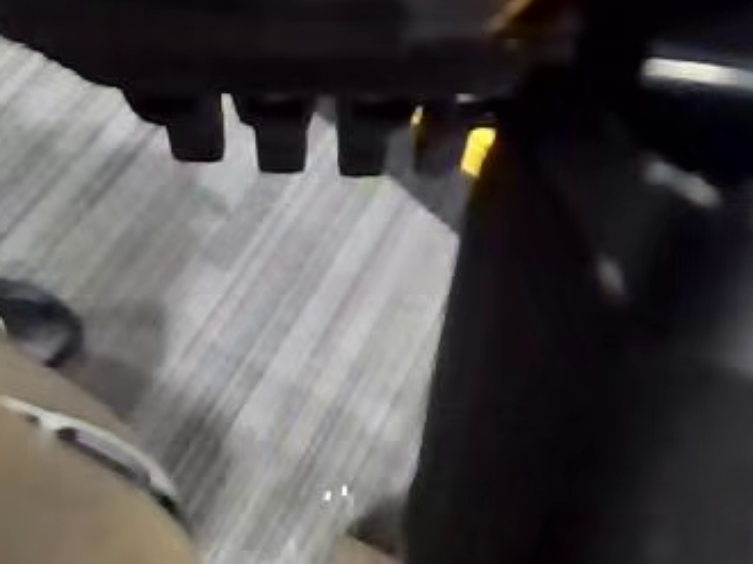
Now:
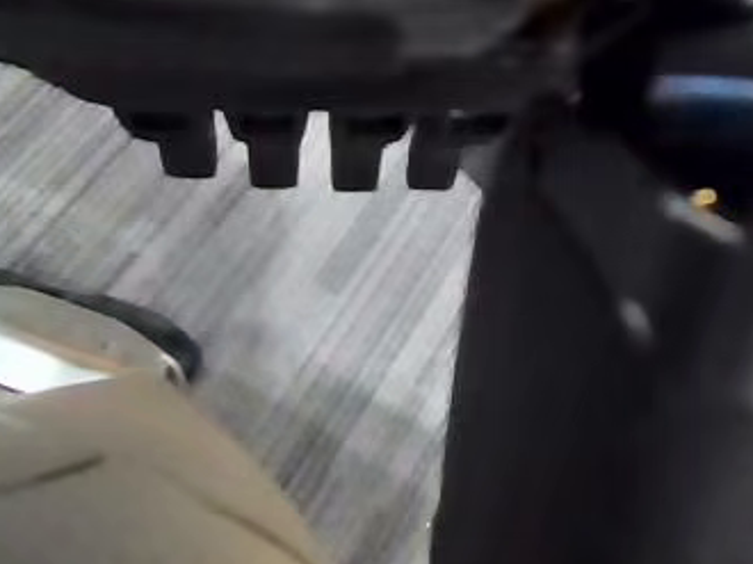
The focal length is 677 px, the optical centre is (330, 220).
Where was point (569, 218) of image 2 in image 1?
on the gripper
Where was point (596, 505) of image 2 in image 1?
on the gripper
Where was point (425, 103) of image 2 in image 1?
on the gripper
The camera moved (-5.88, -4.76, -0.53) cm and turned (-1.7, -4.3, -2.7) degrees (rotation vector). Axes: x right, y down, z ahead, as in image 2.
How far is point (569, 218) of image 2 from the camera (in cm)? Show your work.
Same point in image 1: it moves with the camera, so can't triangulate
Depth by eye ≈ 5.1 cm
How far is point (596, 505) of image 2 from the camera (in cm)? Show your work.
Same point in image 1: it moves with the camera, so can't triangulate
Depth by eye ≈ 4.8 cm
